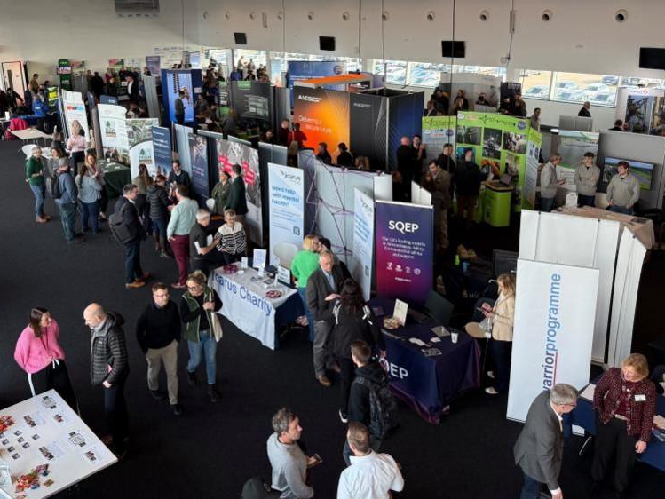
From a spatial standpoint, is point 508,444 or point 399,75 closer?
point 508,444

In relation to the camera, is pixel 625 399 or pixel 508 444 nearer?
pixel 625 399

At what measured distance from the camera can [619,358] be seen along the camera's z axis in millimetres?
6372

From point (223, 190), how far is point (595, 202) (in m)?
5.54

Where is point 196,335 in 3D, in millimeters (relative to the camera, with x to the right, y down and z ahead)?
(-1185, 747, 5751)

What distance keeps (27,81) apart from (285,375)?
69.4 ft

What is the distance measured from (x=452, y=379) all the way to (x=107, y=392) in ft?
9.44

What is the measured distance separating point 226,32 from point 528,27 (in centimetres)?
1351

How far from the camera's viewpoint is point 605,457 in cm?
489

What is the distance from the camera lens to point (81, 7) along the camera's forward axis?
950 inches

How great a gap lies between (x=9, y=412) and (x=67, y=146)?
29.2 feet

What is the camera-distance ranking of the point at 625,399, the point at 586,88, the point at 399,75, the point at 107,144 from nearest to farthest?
1. the point at 625,399
2. the point at 107,144
3. the point at 586,88
4. the point at 399,75

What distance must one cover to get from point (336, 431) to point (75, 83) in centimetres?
2009

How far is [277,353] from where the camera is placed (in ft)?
22.7

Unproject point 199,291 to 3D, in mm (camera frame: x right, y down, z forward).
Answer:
(-1123, 356, 5562)

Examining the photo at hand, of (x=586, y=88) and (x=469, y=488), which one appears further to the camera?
(x=586, y=88)

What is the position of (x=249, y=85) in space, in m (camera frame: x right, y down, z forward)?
(-1.91, -3.74, 15.13)

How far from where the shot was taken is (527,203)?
10539 millimetres

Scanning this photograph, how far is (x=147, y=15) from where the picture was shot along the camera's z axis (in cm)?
2596

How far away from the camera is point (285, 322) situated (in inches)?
277

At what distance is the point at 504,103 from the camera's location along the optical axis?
1493 cm

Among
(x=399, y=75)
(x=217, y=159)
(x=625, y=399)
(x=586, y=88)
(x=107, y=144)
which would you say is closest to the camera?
(x=625, y=399)

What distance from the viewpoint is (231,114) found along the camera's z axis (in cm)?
1471
